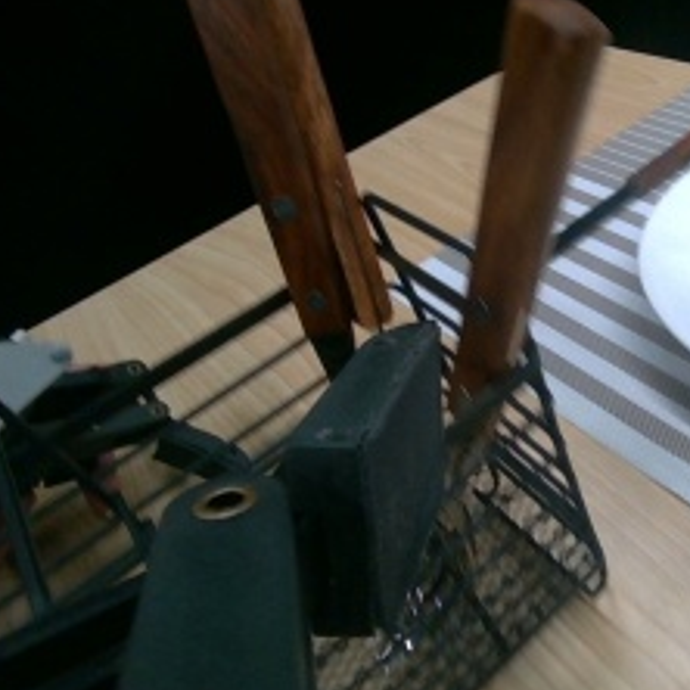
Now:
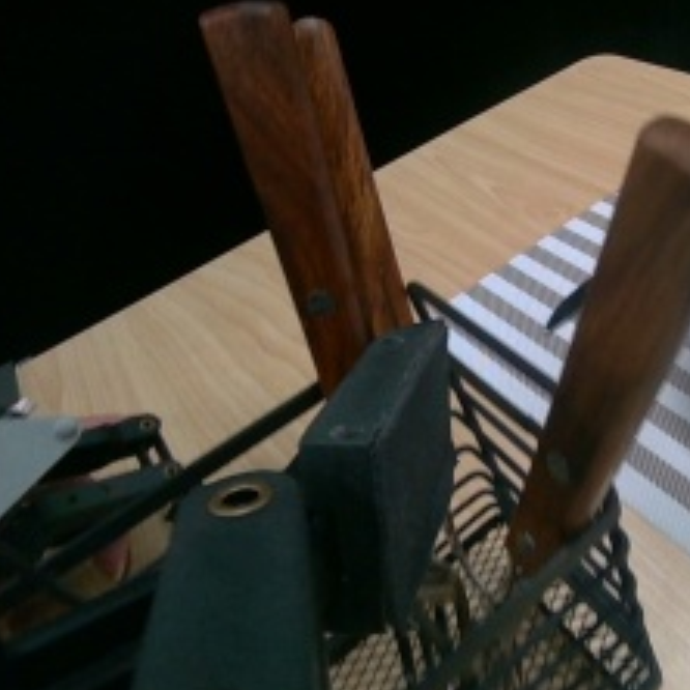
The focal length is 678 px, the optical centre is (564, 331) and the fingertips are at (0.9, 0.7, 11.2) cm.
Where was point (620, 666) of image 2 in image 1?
[566, 554]
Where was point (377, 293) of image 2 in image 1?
[335, 203]
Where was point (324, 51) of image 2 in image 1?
out of view
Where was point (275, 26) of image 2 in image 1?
out of view
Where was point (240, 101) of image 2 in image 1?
[209, 26]
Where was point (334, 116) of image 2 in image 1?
[292, 47]
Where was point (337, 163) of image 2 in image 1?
[295, 86]
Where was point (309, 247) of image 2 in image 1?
[272, 155]
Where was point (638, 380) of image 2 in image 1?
[527, 225]
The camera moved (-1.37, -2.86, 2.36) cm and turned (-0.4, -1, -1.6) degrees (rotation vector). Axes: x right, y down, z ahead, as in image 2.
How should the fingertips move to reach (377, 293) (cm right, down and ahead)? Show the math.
Same point in image 1: (335, 203)
Lens distortion: small
Without the rotation = (335, 203) rotated by (0.4, 1, 1.6) degrees = (352, 193)
Parallax in y = 193 - 293 = -100 px
Pixels from centre = 193 - 331 = -138 px
Depth = (focal length * move down - pixels from centre * move ahead) / parallax = (678 * (-2.86) - (-138) * 2.36) / (-100) = (-1939.08 - (-325.68)) / (-100) = -1613.4 / (-100) = 16.1 cm
Right of the camera = (x - centre x) * depth / focal length = (377 - 564) * 16.1 / 678 = -4.4 cm
Down from the camera = (y - centre y) * depth / focal length = (293 - 331) * 16.1 / 678 = -0.9 cm
From the fingertips = (right, down, depth) - fingertips = (-4.4, -0.9, 16.1) - (0.9, 0.7, 11.2) = (-5.3, -1.6, 4.9) cm
Between the fingers? no
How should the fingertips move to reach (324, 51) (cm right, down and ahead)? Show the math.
Same point in image 1: out of view, so can't triangulate
Depth: about 14.7 cm
Right of the camera = (x - centre x) * depth / focal length = (324 - 564) * 14.7 / 678 = -5.2 cm
Down from the camera = (y - centre y) * depth / focal length = (51 - 331) * 14.7 / 678 = -6.1 cm
From the fingertips = (right, down, depth) - fingertips = (-5.2, -6.1, 14.7) - (0.9, 0.7, 11.2) = (-6.1, -6.8, 3.5) cm
Between the fingers? no
